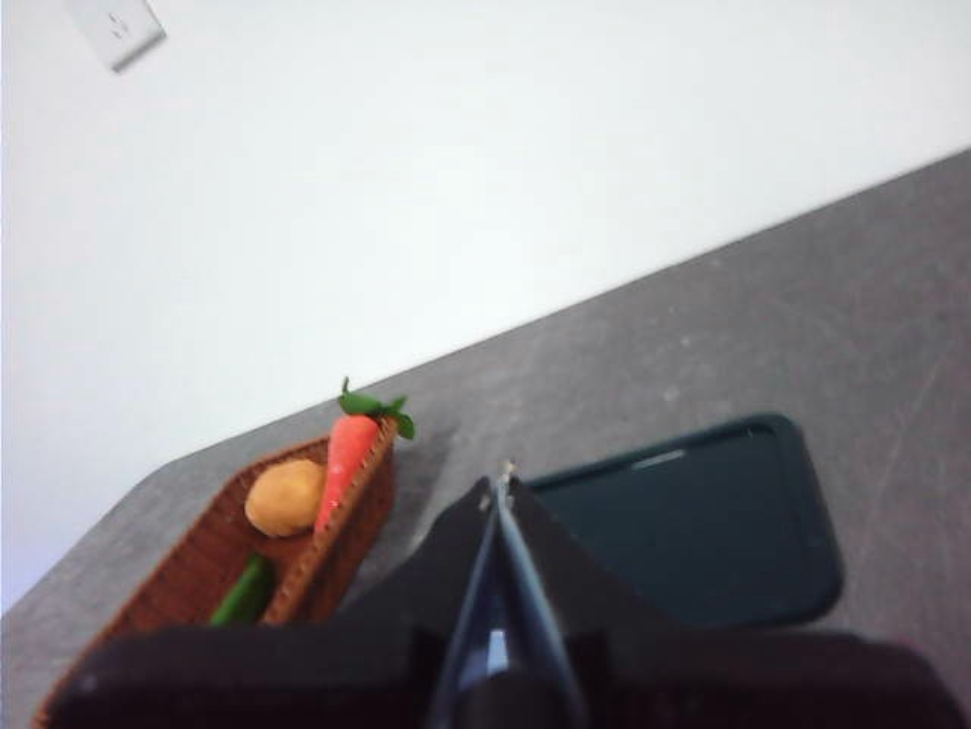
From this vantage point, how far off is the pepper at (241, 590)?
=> Approximately 50.6 centimeters.
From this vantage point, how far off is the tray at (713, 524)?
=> Approximately 39.1 centimeters.
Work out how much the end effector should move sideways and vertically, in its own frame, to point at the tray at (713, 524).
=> Right by 12.3 centimeters and down by 15.6 centimeters.
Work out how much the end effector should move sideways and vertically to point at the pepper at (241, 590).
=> Left by 18.8 centimeters and down by 26.7 centimeters.
